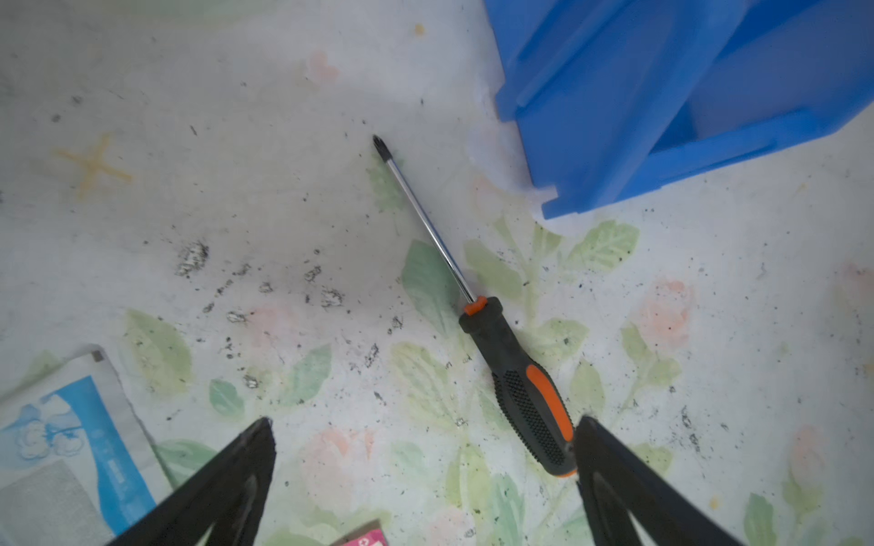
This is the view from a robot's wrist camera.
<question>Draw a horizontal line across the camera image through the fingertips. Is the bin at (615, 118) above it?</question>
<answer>Yes.</answer>
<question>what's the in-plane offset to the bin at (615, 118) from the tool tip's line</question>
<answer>6.9 cm to the right, 8.2 cm up.</answer>
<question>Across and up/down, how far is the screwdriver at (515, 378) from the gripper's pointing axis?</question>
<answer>4.5 cm to the right, 2.9 cm down.</answer>
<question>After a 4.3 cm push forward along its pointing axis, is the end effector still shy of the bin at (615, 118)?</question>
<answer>Yes.</answer>
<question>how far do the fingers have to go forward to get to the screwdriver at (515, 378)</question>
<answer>Approximately 5.2 cm.</answer>
